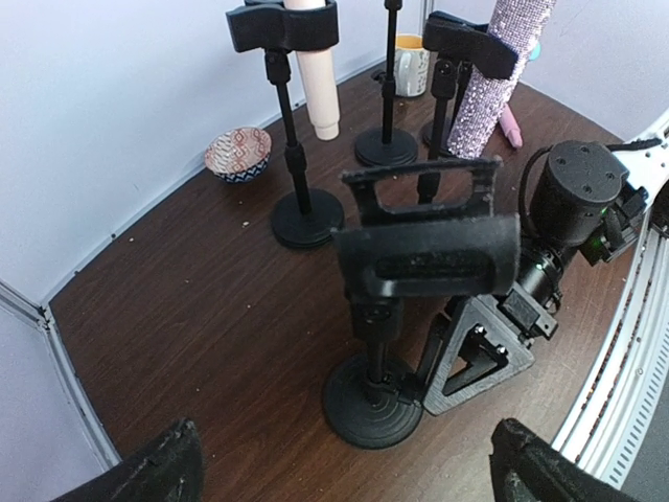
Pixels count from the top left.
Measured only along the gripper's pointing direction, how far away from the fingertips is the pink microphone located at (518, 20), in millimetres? 183
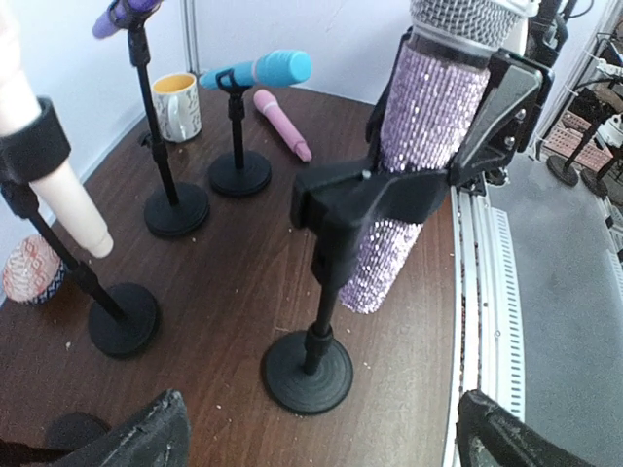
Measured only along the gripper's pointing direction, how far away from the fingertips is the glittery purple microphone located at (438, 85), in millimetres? 71
